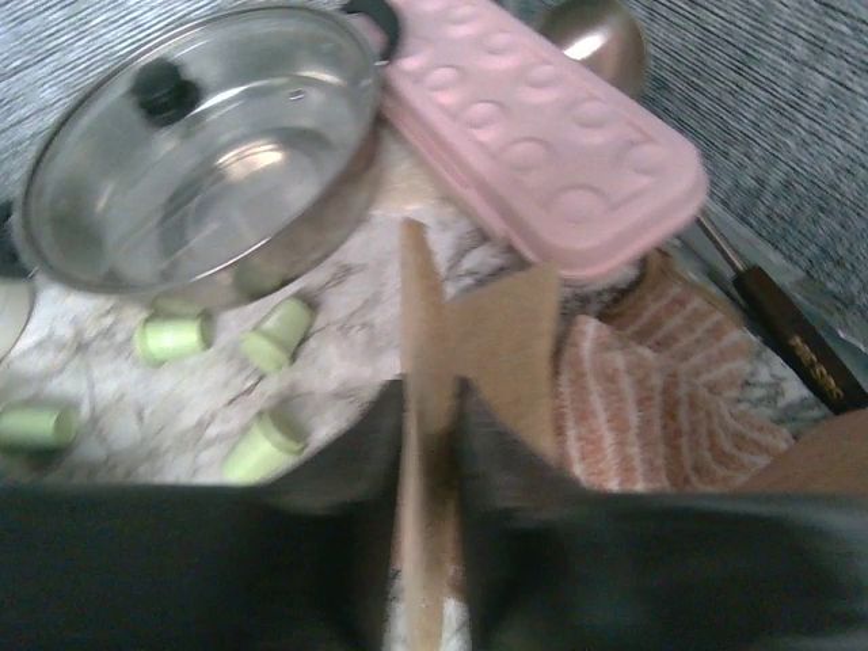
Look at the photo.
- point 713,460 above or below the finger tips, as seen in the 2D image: below
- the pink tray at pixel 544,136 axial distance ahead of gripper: 205 millimeters
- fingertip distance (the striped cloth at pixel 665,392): 121 millimeters
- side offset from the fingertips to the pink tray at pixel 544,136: right: 69 millimeters
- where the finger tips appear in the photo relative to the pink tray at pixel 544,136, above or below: below
